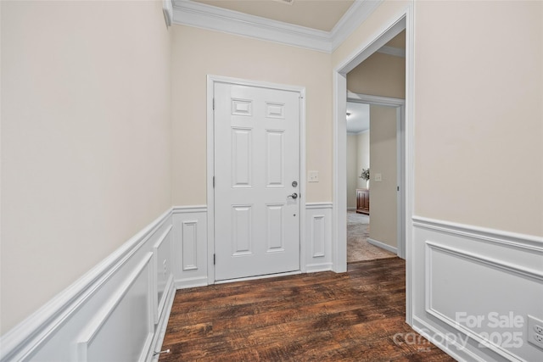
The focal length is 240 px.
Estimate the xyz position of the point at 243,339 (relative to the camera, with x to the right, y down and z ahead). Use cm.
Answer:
(-18, 104, 155)

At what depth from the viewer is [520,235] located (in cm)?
110

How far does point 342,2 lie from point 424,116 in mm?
1393

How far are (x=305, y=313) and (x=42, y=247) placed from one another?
5.83 feet

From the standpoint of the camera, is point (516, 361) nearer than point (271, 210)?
Yes

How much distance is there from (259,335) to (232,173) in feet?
4.68

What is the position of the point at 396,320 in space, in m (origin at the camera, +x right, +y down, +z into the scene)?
(0.92, 1.03, 1.74)

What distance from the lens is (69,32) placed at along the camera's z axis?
603mm

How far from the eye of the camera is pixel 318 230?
2703 mm

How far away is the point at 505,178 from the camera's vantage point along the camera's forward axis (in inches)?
45.6

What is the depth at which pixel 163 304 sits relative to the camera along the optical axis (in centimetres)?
172

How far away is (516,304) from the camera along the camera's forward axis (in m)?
1.14

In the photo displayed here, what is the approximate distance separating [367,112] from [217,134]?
499 cm

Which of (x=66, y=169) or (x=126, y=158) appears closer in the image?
(x=66, y=169)

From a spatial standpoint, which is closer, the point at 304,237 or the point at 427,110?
the point at 427,110

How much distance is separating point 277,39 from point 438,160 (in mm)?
1994

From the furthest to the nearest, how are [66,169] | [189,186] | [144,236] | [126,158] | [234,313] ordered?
1. [189,186]
2. [234,313]
3. [144,236]
4. [126,158]
5. [66,169]

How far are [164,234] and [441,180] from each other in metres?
1.95

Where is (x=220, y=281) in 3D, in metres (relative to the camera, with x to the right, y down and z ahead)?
(-0.52, 1.01, 2.40)

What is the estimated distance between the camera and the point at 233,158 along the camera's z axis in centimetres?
242

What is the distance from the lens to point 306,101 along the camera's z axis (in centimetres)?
263

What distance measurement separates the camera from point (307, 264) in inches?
104

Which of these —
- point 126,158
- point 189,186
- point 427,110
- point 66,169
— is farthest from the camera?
point 189,186
